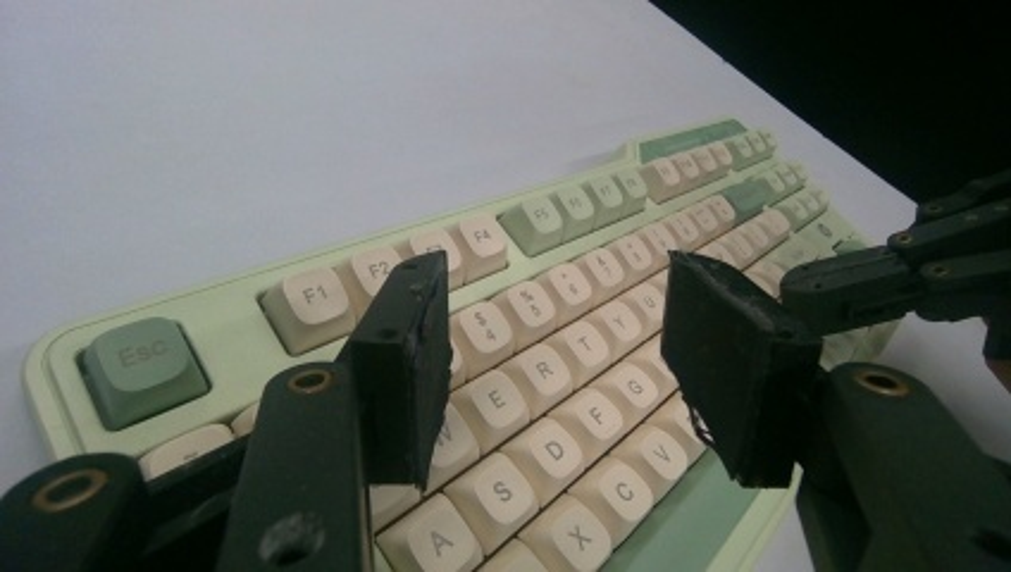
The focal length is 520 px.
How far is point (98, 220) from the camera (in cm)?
16.3
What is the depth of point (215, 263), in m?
0.17
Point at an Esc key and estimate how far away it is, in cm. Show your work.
Position in the image: (141, 363)
Opposite edges: (123, 328), (159, 413)
Apparent size = sqrt((159 - 123)**2 + (413 - 328)**2) = 92 px
Actual size ~ 1.9 cm
Distance = focal length * actual size / apparent size = 520 * 1.9 / 92 = 10.7 cm
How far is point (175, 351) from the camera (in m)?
0.11
